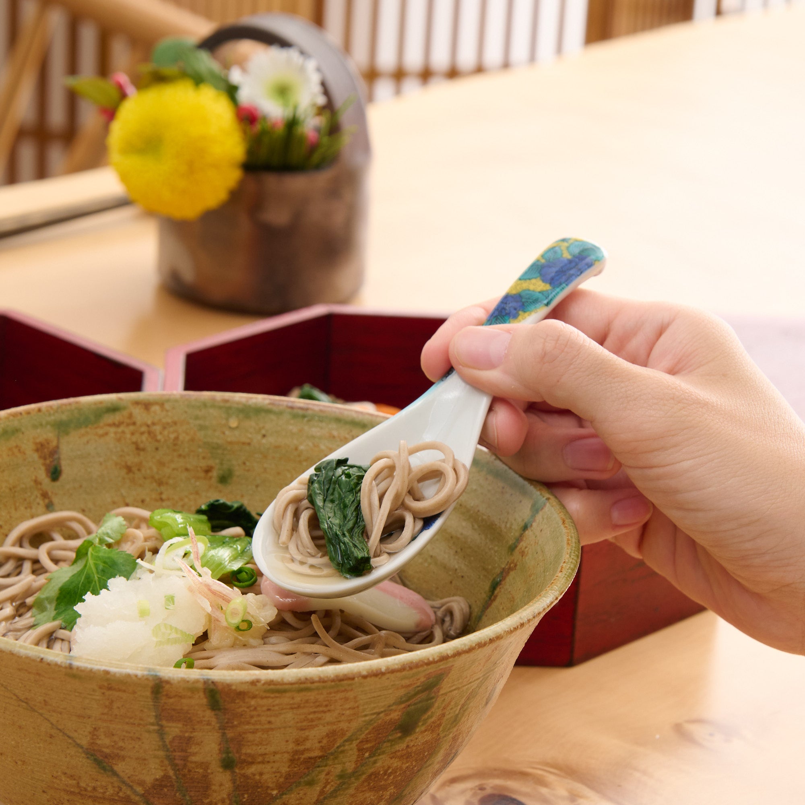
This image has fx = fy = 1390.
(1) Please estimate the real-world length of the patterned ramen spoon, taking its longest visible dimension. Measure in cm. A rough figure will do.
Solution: I make the patterned ramen spoon about 14 centimeters.
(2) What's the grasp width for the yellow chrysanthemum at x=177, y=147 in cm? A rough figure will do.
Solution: That'd be about 6 centimeters.
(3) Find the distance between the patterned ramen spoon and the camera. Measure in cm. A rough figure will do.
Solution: That's 44 centimeters.
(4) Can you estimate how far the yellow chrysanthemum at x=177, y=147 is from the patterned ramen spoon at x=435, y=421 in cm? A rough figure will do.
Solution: My estimate is 22 centimeters.
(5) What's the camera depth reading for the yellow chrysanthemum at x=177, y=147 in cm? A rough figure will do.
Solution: Looks like 60 centimeters.
